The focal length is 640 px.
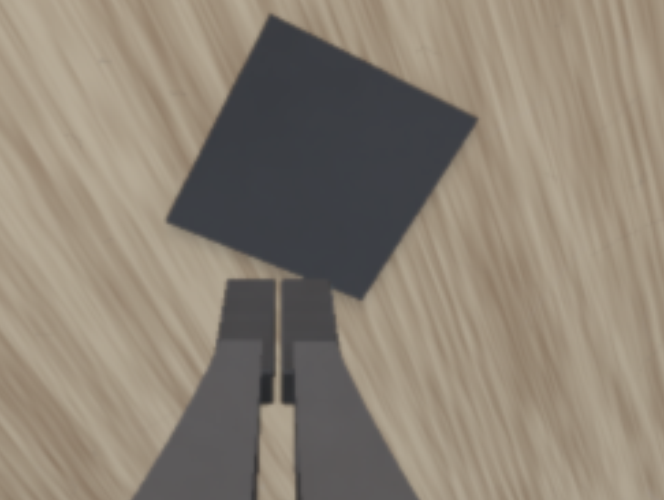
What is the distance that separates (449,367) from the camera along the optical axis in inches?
11.14

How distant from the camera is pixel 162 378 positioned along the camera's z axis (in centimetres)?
26.2

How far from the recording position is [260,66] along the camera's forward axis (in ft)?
0.659

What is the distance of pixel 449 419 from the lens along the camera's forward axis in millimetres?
298

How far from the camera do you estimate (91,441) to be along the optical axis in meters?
0.272

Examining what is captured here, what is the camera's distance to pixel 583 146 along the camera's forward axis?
240 millimetres

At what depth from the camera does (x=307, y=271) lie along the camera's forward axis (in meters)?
0.244
